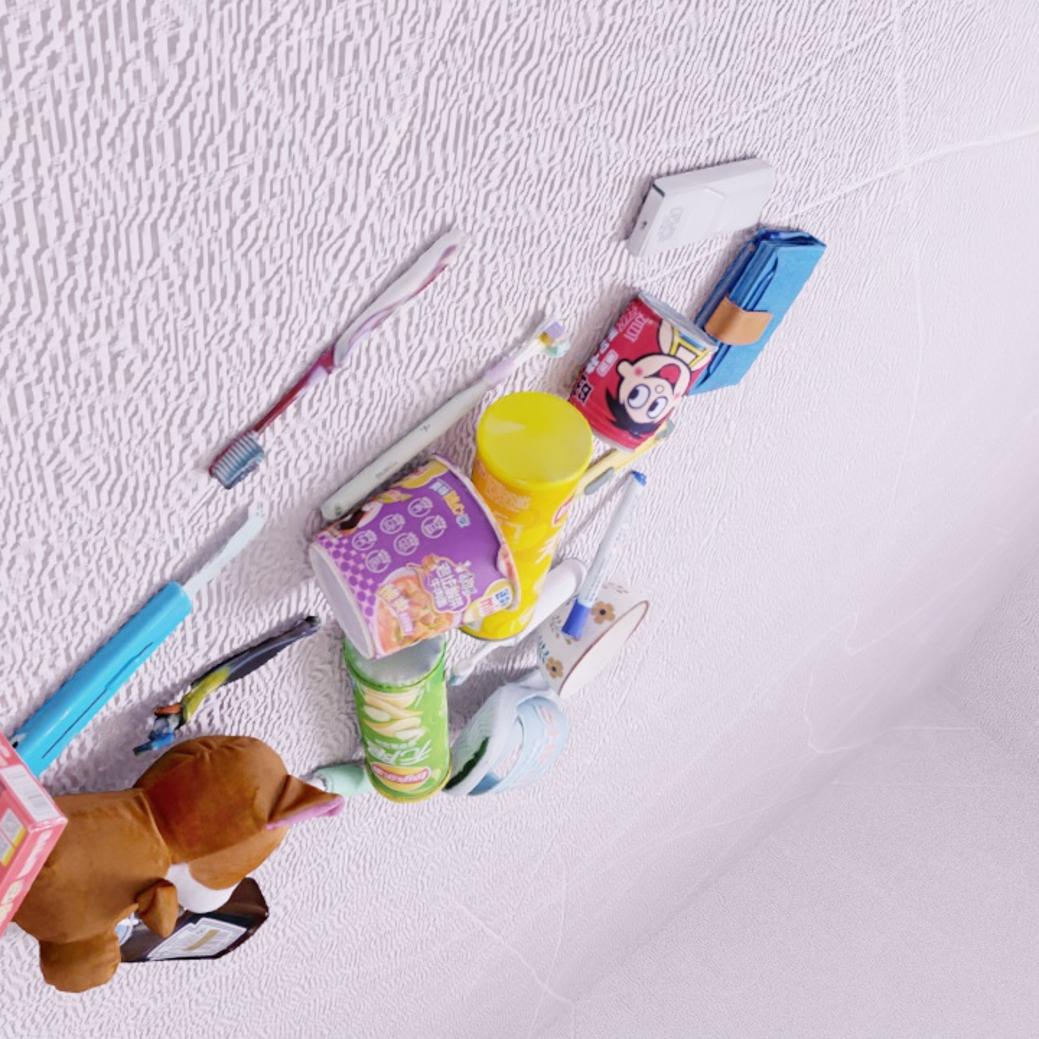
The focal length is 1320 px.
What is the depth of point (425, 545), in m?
0.764
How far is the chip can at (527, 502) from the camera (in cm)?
88.5
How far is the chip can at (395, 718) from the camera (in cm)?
98.7
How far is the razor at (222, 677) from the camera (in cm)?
83.4
